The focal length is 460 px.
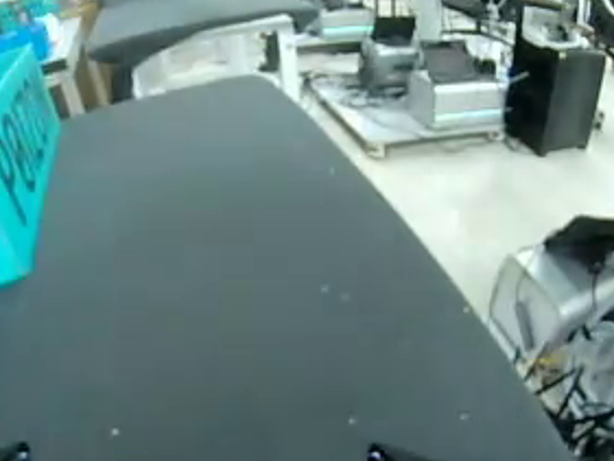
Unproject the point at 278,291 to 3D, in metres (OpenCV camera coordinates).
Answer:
(-0.023, 0.050, 0.377)

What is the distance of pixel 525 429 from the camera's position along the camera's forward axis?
274 millimetres

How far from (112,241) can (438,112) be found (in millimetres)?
1776

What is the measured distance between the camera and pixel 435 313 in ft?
1.172

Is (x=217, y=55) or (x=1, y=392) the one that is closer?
(x=1, y=392)

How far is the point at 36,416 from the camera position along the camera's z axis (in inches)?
10.86

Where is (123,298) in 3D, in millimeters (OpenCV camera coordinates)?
(-157, 57, 373)

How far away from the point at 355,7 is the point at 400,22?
1.005 m

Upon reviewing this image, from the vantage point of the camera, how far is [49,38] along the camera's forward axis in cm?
130.0

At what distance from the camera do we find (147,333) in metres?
0.343

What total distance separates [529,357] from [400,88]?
166.4 centimetres

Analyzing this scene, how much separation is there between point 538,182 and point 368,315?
1.831 m

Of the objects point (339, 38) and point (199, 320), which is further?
point (339, 38)

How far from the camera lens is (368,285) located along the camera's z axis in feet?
1.251

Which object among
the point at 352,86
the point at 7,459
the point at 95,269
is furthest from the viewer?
the point at 352,86

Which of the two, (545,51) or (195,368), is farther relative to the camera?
(545,51)

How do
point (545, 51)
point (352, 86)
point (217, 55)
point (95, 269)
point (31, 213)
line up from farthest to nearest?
point (217, 55)
point (352, 86)
point (545, 51)
point (31, 213)
point (95, 269)

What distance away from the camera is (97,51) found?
117.1 centimetres

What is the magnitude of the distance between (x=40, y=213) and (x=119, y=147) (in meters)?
0.161

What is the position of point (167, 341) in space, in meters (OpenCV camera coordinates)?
(-0.106, 0.085, 0.335)

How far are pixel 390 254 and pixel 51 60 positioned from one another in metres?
1.277

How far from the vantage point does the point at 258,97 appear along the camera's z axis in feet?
2.322

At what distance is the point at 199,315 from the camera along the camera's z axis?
1.172ft
